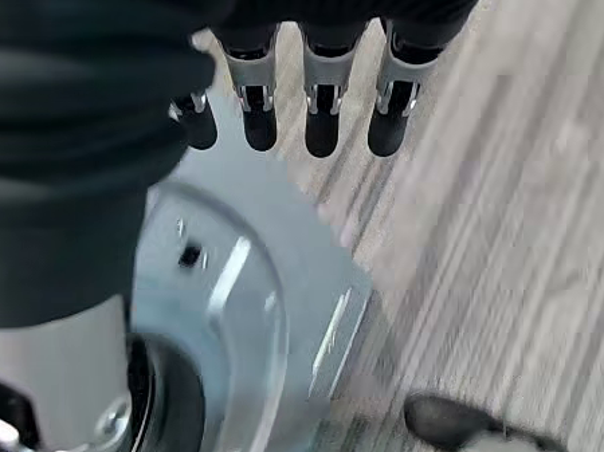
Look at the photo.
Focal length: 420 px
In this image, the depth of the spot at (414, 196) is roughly 67.1 cm.
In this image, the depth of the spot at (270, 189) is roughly 31.4 cm.
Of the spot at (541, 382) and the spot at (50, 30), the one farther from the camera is the spot at (541, 382).
